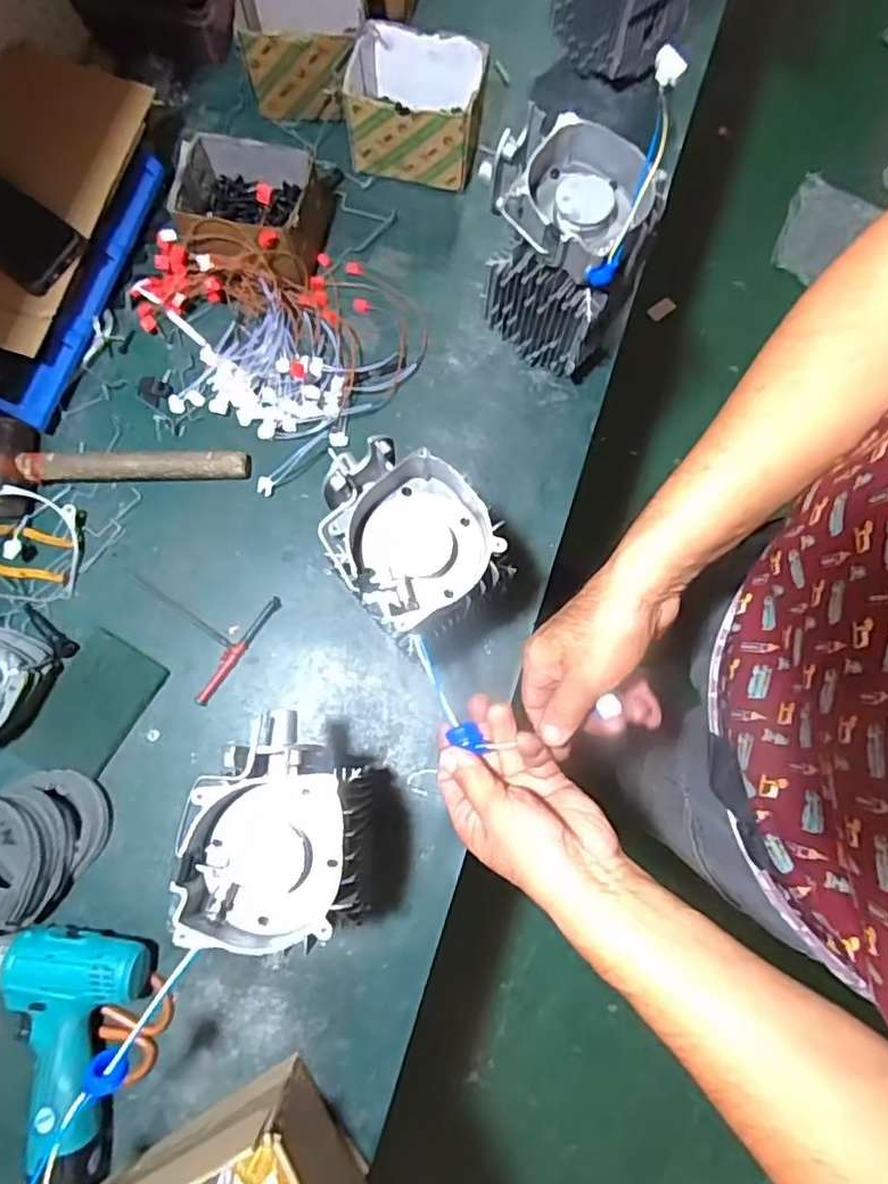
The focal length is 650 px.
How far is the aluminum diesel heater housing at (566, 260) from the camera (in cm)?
64.3
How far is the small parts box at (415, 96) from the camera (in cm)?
74.2
